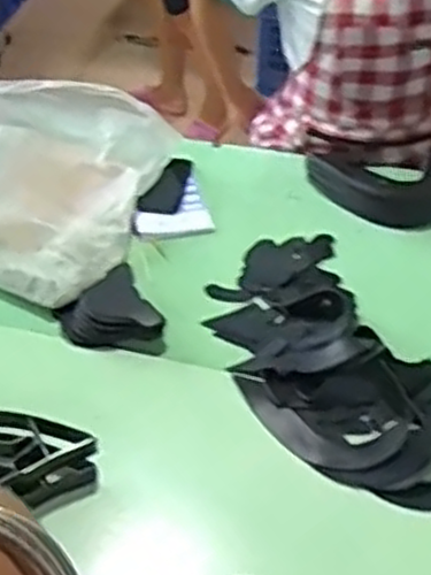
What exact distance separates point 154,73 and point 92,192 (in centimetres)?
153.2

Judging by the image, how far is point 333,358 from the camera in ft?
3.561

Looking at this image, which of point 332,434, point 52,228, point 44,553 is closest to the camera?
point 44,553

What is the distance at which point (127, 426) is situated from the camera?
0.997m

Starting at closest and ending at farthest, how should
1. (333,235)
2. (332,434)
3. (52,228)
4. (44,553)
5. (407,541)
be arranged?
(44,553) < (407,541) < (332,434) < (52,228) < (333,235)

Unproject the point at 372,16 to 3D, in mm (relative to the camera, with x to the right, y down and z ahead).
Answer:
(236, -406, 1274)

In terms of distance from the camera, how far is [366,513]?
944 mm

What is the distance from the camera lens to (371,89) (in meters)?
1.364

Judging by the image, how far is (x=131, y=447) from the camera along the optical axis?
38.33 inches

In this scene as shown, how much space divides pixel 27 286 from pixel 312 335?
1.276 feet

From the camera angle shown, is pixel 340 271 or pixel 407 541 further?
pixel 340 271

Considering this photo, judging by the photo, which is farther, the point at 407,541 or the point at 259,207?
the point at 259,207

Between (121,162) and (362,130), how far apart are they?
1.342 feet

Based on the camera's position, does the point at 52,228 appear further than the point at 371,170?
No

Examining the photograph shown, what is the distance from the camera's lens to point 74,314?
1127 millimetres

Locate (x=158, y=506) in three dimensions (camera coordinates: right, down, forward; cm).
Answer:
(-6.3, 23.9, 93.7)

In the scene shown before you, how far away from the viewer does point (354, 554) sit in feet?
2.980

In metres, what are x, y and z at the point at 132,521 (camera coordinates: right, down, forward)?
(-0.090, 0.253, 0.929)

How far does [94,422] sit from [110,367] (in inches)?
3.59

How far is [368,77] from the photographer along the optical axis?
134.7 centimetres

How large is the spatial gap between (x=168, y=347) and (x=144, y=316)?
54 millimetres

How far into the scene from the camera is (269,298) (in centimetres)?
120.6

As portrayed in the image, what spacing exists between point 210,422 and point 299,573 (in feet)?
0.615
